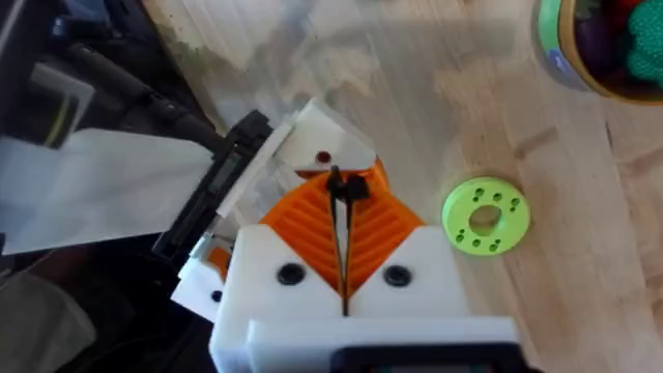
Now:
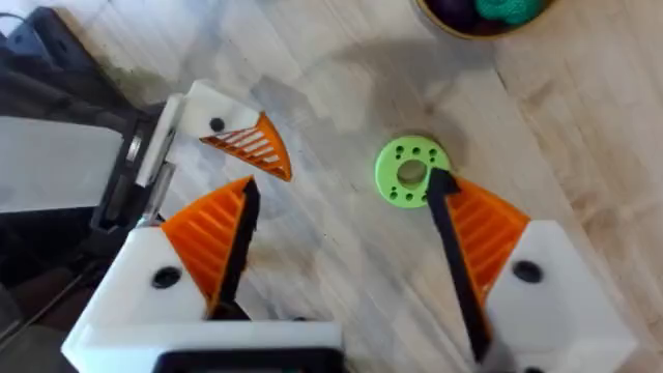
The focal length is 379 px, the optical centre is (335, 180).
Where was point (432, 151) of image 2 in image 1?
[514, 201]
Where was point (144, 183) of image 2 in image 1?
[225, 213]
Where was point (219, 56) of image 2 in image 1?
[299, 51]
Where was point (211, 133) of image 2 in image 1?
[316, 167]
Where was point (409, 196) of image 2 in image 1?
[476, 242]
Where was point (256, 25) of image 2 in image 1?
[349, 25]
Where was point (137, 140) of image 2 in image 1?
[229, 163]
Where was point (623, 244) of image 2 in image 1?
out of view
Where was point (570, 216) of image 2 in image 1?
[640, 292]
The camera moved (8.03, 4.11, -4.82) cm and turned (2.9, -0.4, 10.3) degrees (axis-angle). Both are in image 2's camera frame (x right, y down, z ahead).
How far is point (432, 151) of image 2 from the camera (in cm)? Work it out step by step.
Match in image 1: (514, 201)
Lens distortion: small
Without the rotation = (514, 201) rotated by (-2.9, 0.4, -10.3) degrees = (520, 187)
Parallax in x = 520 - 432 = 88 px
Pixels from centre = 520 - 335 = 185 px
Depth = (focal length × move right - pixels from centre × move ahead) / parallax = (379 × 8.03 - 185 × (-4.82)) / 88 = (3043.37 - (-891.7)) / 88 = 3935.07 / 88 = 44.7 cm
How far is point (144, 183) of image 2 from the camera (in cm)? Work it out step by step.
Match in image 1: (225, 213)
Lens distortion: small
Without the rotation = (225, 213) rotated by (-2.9, 0.4, -10.3) degrees = (237, 251)
Parallax in x = 237 - 144 = 93 px
Pixels from centre = 237 - 335 = -98 px
Depth = (focal length × move right - pixels from centre × move ahead) / parallax = (379 × 8.03 - (-98) × (-4.82)) / 93 = (3043.37 - 472.36) / 93 = 2571.01 / 93 = 27.6 cm
